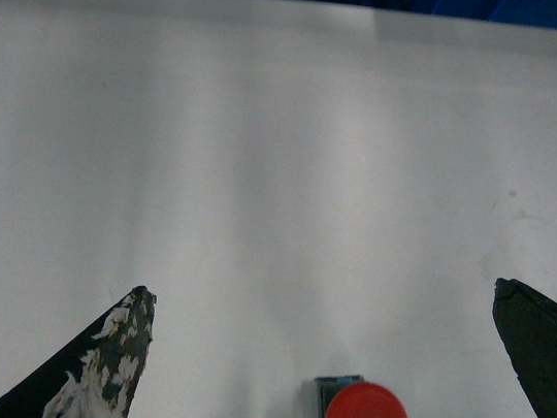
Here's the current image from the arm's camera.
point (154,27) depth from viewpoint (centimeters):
33.9
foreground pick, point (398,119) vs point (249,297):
point (249,297)
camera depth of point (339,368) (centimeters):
25.6
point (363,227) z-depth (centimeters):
29.2
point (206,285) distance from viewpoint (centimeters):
26.7
